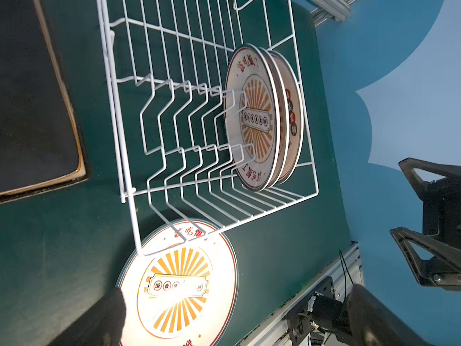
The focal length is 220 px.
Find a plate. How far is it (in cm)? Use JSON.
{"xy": [252, 125], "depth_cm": 35.1}
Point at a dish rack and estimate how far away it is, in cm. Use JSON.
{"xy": [186, 2], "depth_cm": 38.1}
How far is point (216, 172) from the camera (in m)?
0.400
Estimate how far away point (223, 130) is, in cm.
41.7
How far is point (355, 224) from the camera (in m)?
0.754
